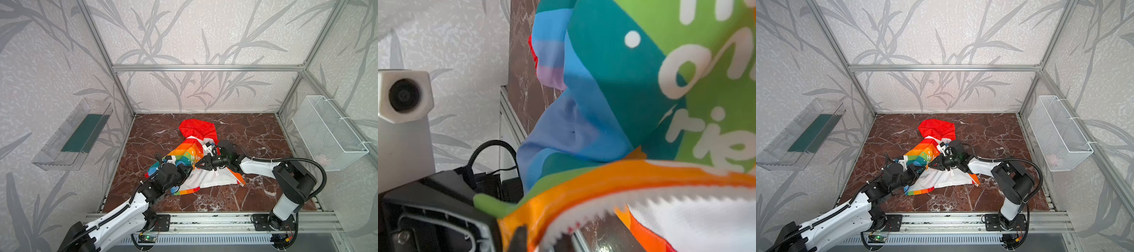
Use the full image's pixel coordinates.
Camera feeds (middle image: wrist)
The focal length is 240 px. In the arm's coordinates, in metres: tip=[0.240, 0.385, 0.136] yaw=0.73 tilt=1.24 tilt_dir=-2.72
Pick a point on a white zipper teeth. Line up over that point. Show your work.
White zipper teeth: pixel (593, 214)
Going straight down, the gripper lands at: (735, 180)
Gap right in the picture: about 0.013 m (measured parallel to the ground, though from here the point appears left of the landing spot)
Gap up in the picture: about 0.013 m (measured parallel to the ground, though from here the point appears below the landing spot)
Picture right, in the arm's axes = (cos(yaw), sin(yaw)) = (cos(0.73), sin(0.73)) = (0.745, 0.667)
Picture up, in the arm's axes = (-sin(yaw), cos(yaw)) = (-0.667, 0.745)
Move = gap right * picture right + gap up * picture up = 0.013 * (0.745, 0.667) + 0.013 * (-0.667, 0.745) = (0.001, 0.018) m
Target = tip + move = (0.240, 0.385) + (0.001, 0.018) = (0.241, 0.403) m
Distance to move = sqrt(0.001^2 + 0.018^2) = 0.018 m
Lined up before moving (within 0.02 m)? 0.018 < 0.02, so yes
